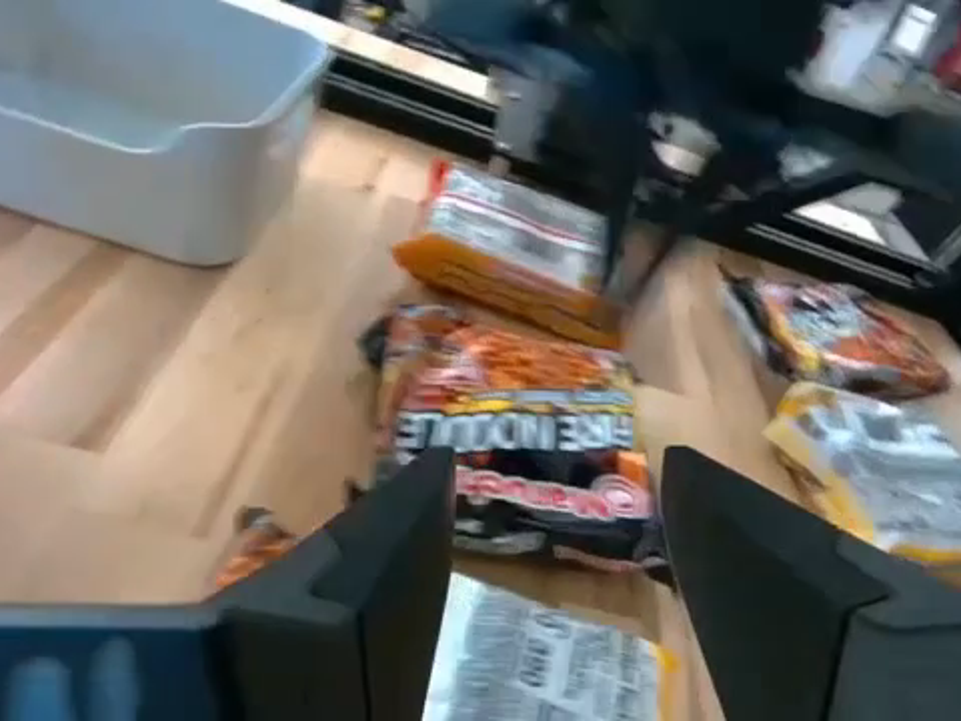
Q: The gripper needs to line up with the packet near (501, 247); what side-to-side move does that take?
A: Probably 0.6 inches left.
Q: Would a 13 inches advance of the TCP along its approach vector fall short of the packet near (501, 247)? True or false?
A: false
